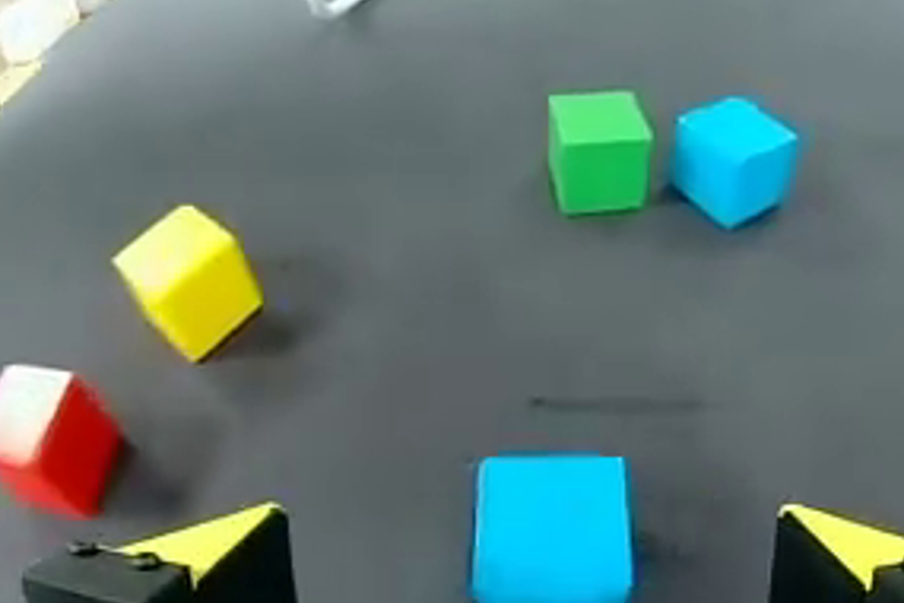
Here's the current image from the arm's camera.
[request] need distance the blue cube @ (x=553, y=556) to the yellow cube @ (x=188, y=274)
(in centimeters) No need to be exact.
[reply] The distance is about 13 centimeters.
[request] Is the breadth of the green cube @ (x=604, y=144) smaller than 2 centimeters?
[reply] nope
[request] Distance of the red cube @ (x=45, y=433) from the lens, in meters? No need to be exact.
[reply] The depth is 0.13 meters.
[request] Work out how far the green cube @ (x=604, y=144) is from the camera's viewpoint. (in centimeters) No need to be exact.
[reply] 21 centimeters or so.
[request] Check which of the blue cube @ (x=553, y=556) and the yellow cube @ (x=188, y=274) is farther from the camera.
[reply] The yellow cube is deeper.
